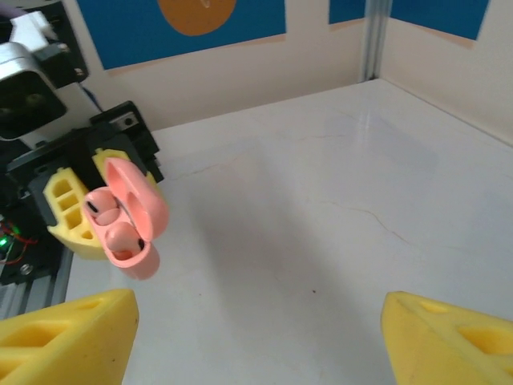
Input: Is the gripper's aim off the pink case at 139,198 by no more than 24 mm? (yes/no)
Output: no
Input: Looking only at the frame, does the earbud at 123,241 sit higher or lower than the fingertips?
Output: In the frame, the earbud at 123,241 appears higher than the fingertips.
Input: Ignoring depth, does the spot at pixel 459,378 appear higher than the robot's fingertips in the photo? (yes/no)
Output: No.
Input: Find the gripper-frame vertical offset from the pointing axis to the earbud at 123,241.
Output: Go 2.0 cm down.
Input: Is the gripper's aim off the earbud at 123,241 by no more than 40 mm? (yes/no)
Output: no
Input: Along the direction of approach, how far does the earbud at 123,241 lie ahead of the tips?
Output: The earbud at 123,241: 6.0 cm.
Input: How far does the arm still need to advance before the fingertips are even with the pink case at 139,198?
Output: It's 6.6 cm.
